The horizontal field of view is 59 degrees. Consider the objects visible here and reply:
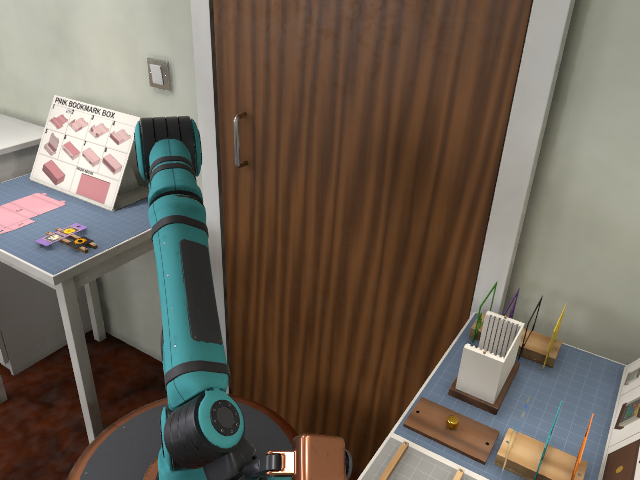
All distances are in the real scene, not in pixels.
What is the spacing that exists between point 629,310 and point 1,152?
6.362 feet

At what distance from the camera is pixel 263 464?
69.4 centimetres

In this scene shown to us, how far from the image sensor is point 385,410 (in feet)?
5.555

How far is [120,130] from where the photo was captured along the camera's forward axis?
5.796ft

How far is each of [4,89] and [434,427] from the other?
2.068 metres

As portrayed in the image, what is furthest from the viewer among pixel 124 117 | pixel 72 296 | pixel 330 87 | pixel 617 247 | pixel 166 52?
pixel 124 117

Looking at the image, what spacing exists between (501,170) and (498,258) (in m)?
0.209

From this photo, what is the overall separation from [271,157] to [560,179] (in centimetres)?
74.3

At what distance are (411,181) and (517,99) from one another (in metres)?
0.312

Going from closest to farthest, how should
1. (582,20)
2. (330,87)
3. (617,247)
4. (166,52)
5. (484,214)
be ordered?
1. (582,20)
2. (617,247)
3. (484,214)
4. (330,87)
5. (166,52)

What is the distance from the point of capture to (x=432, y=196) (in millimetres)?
1332

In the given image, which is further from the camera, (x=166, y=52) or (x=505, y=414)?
(x=166, y=52)

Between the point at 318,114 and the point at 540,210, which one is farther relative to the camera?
the point at 318,114

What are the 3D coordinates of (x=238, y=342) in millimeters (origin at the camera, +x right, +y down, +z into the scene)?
(-282, 355, 1956)

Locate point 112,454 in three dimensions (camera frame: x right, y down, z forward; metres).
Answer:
(-0.508, 0.525, 1.382)

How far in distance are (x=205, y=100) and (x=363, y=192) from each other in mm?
535

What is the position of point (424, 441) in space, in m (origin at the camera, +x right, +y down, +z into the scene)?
(0.184, 0.356, 0.996)

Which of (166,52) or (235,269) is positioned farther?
(235,269)

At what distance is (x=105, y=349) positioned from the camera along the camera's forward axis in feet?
7.851

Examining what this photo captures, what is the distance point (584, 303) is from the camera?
1.263 meters

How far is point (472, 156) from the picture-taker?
4.072 feet

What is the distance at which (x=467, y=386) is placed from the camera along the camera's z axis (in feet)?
3.524

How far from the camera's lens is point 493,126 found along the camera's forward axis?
1.191 metres
